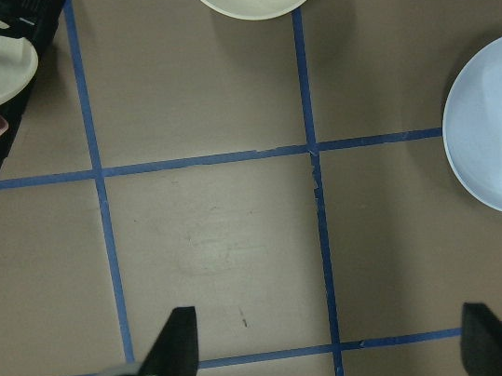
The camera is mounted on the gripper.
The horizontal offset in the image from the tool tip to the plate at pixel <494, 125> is 21.0 centimeters right.
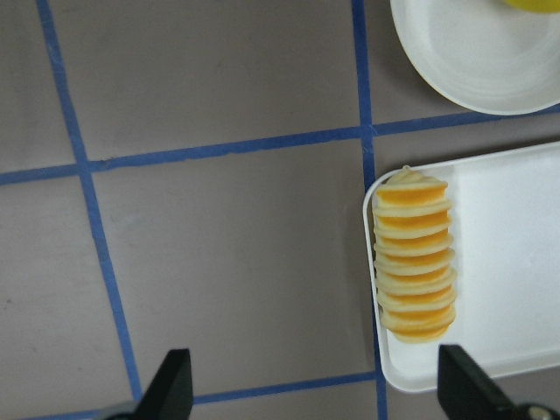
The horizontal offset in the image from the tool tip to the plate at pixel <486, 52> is 15.3 centimeters right.
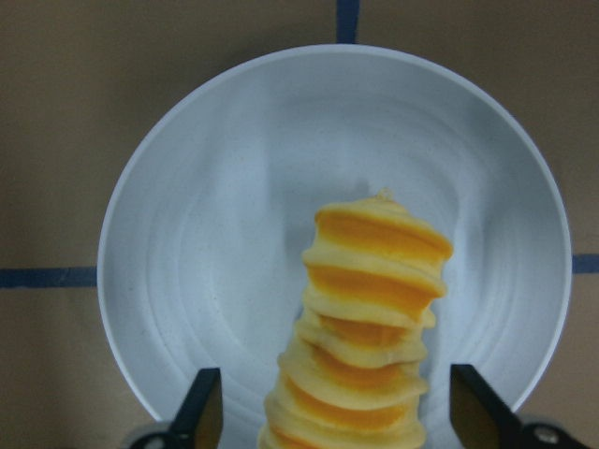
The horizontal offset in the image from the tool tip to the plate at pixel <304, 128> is 1.0 centimeters left.
